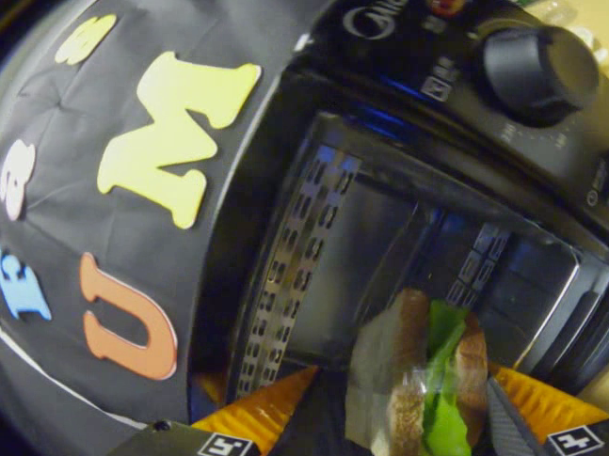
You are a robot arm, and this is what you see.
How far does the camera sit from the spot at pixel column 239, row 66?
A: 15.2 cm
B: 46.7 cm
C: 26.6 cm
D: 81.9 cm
B
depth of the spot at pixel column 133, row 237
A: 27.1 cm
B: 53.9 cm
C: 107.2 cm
B
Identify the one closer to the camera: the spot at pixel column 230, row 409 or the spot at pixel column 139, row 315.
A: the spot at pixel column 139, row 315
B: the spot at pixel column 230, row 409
B
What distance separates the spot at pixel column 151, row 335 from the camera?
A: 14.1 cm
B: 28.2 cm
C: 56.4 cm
C
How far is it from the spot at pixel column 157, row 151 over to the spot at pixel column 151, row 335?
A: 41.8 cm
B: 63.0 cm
A
